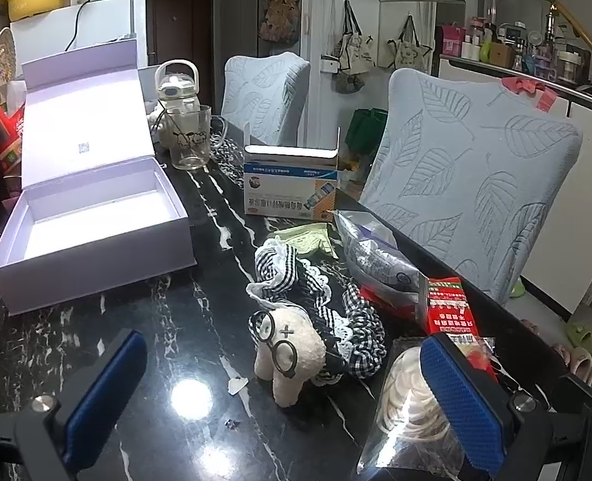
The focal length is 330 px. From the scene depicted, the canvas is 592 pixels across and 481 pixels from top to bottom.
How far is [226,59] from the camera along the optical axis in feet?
11.107

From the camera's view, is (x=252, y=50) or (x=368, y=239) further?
(x=252, y=50)

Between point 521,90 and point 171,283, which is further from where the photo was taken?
point 521,90

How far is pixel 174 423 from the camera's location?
7.44 inches

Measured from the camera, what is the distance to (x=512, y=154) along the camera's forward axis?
485 millimetres

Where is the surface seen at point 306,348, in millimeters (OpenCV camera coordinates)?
(6, 63, 187)

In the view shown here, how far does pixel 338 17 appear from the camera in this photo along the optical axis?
6.057ft

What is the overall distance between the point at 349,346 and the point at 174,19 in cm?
410.9

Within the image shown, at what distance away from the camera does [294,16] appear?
1.910m

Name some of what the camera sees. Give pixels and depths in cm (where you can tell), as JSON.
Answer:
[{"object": "glass", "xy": [190, 141]}, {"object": "carton", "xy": [290, 187], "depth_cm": 40.8}, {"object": "black marble table", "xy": [195, 455], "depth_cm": 17.2}]

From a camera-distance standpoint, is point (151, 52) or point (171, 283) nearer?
point (171, 283)

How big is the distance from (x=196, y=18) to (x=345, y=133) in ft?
8.225

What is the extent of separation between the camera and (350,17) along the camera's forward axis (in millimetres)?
1870

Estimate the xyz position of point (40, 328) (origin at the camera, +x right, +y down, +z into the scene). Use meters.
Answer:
(-0.239, 0.085, 0.237)

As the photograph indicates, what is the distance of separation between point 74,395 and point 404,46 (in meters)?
2.744

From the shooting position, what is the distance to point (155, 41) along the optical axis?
121.13 inches

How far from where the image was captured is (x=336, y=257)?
0.364 m

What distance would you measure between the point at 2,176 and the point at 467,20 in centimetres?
220.0
